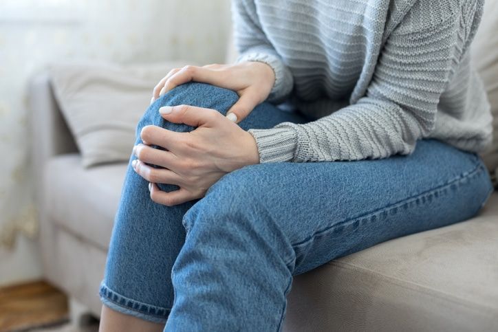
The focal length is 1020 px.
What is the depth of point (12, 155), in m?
2.817
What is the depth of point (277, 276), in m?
1.467
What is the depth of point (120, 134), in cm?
256.7
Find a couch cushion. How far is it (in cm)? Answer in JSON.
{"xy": [105, 104], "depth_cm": 262.1}
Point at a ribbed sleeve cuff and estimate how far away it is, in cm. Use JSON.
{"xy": [279, 74], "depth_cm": 185.8}
